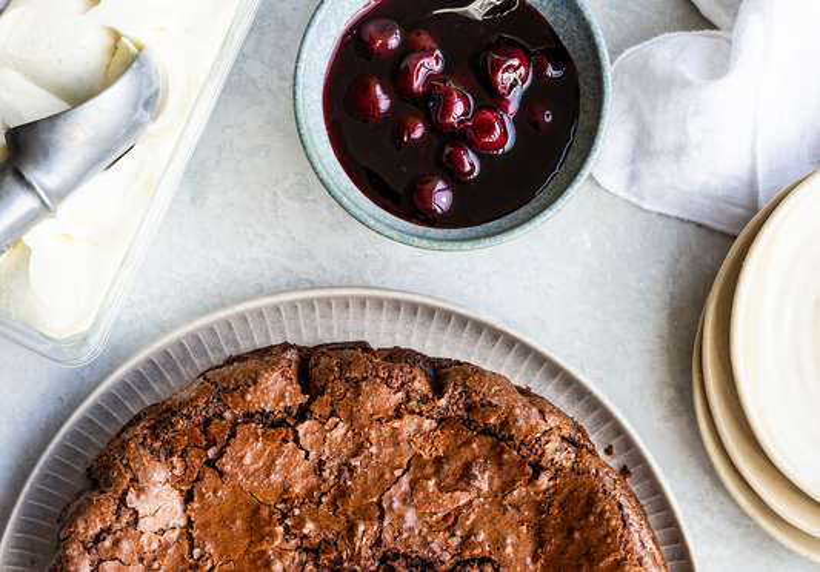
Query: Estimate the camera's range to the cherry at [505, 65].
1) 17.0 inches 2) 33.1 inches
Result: 1
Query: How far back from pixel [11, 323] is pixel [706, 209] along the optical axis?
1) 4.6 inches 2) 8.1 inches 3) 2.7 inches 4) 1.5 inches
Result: 3
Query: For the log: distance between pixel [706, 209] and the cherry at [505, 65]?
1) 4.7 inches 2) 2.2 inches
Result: 1
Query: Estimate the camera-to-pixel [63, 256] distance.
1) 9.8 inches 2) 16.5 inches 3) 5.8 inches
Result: 2
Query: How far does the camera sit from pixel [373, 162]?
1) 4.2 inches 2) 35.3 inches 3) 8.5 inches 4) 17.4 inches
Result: 4
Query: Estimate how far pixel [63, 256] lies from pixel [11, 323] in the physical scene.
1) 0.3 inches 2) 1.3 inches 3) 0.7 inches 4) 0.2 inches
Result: 2
